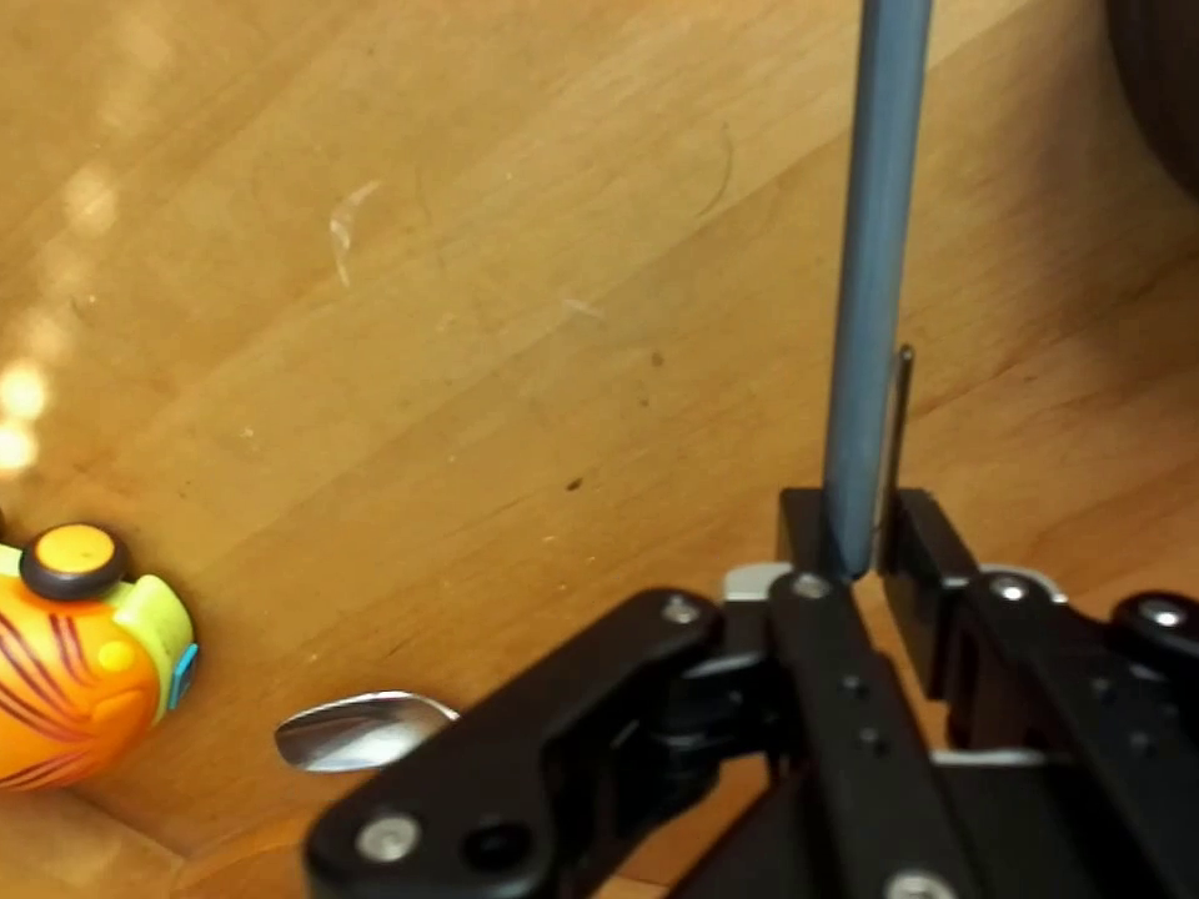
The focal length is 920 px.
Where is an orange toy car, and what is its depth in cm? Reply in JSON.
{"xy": [19, 662], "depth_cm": 28.4}
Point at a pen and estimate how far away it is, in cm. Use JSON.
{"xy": [877, 225], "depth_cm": 13.8}
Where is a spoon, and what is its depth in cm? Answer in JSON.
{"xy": [366, 731], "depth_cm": 35.4}
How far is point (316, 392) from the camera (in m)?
0.283
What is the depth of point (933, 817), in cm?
7.7
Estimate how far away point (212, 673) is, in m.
0.361
